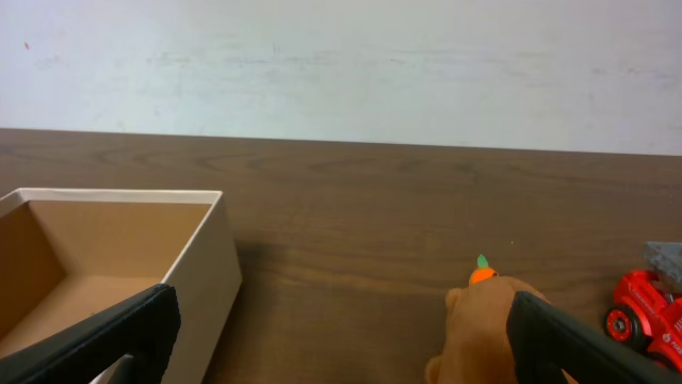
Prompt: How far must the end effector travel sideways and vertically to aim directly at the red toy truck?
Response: You'd go 0.217 m right and 0.115 m down.

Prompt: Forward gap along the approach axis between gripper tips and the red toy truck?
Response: Around 0.113 m to go.

